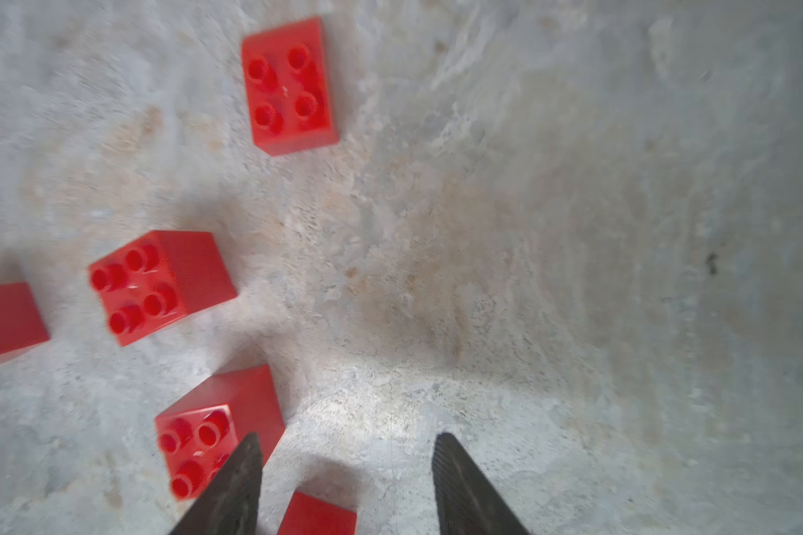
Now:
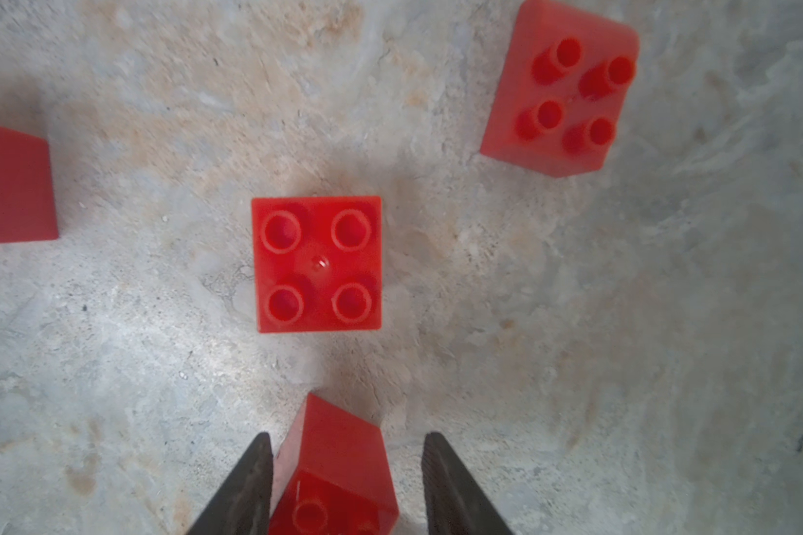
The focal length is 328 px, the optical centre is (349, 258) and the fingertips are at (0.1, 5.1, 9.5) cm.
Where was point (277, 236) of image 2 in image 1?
[101, 283]
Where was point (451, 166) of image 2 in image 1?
[256, 176]
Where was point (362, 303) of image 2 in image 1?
[159, 303]
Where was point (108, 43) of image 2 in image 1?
[36, 208]
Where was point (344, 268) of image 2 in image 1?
[144, 285]
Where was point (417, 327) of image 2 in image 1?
[284, 304]
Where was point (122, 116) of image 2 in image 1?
[57, 247]
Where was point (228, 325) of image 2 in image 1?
[160, 355]
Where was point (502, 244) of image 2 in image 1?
[319, 213]
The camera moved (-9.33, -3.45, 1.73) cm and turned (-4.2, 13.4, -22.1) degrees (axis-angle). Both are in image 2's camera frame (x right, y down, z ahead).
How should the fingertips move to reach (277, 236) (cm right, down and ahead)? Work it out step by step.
Same point in image 1: (101, 283)
Lens distortion: small
With the camera's turn undone = (101, 283) rotated by (4.2, -13.4, 22.1) degrees = (-33, 125)
Parallax in x = -33 − 277 = -310 px
Pixels from centre = -33 − 349 = -382 px
Depth = (focal length × move right − pixels from centre × move ahead) / parallax = (328 × (-9.33) − (-382) × 1.73) / (-310) = (-3060.24 − (-660.86)) / (-310) = -2399.38 / (-310) = 7.7 cm
Right of the camera = (x − centre x) × depth / focal length = (277 − 349) × 7.7 / 328 = -1.7 cm
Down from the camera = (y − centre y) × depth / focal length = (236 − 258) × 7.7 / 328 = -0.5 cm
From the fingertips = (right, down, depth) − fingertips = (-1.7, -0.5, 7.7) − (0.1, 5.1, 9.5) = (-1.8, -5.6, -1.8) cm
Between the fingers? no
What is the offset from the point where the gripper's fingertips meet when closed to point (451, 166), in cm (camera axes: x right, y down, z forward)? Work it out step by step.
Same point in image 1: (256, 176)
Lens distortion: small
With the camera's turn undone = (256, 176) rotated by (4.2, -13.4, 22.1) degrees = (213, 93)
Parallax in x = 213 − 451 = -238 px
Pixels from centre = 213 − 349 = -136 px
Depth = (focal length × move right − pixels from centre × move ahead) / parallax = (328 × (-9.33) − (-136) × 1.73) / (-238) = (-3060.24 − (-235.28)) / (-238) = -2824.96 / (-238) = 11.9 cm
Right of the camera ≈ 3.7 cm
Down from the camera ≈ -3.1 cm
From the fingertips = (right, down, depth) − fingertips = (3.7, -3.1, 11.9) − (0.1, 5.1, 9.5) = (3.6, -8.2, 2.4) cm
Between the fingers? no
